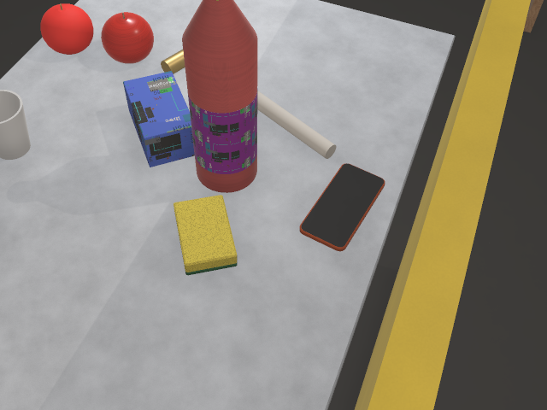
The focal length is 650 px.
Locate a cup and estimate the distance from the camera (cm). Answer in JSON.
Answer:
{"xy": [7, 132], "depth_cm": 90.1}

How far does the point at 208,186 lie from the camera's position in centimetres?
92.2

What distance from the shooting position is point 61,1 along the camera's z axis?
2486mm

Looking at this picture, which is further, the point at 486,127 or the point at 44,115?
the point at 44,115

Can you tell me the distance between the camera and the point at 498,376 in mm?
1592

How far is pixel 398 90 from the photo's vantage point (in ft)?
3.48

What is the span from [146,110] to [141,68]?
0.576 feet

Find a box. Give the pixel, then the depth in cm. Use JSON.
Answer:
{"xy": [160, 118], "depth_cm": 92.3}

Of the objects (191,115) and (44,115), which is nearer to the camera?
(191,115)

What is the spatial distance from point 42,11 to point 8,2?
140 millimetres

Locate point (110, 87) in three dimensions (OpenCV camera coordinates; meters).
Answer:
(-0.259, -0.188, 1.049)

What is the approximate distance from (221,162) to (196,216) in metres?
0.08

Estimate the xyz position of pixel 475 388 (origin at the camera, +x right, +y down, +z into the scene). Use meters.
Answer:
(0.494, 0.448, 1.572)

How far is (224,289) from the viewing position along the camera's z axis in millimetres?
824

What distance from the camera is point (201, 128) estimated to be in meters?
0.83

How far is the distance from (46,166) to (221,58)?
35.5 centimetres

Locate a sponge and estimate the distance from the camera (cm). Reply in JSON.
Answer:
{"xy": [205, 235], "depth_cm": 84.4}

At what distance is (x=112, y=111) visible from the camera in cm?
101.5

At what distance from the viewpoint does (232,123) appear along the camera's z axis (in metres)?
0.82
